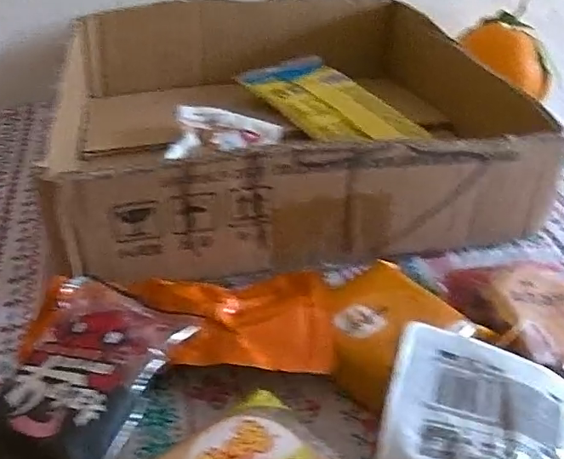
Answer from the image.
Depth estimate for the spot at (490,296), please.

Looks like 0.262 m.

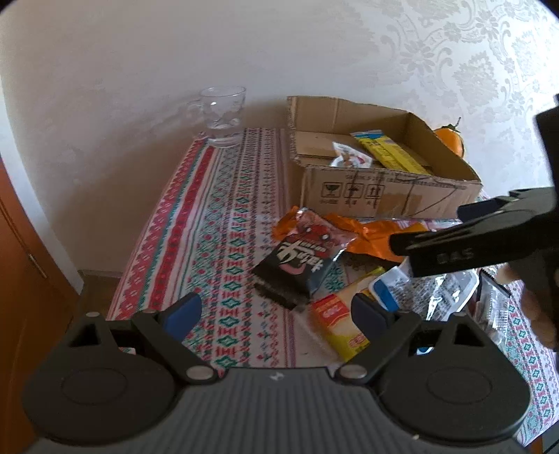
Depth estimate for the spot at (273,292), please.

Looks like 0.223 m.

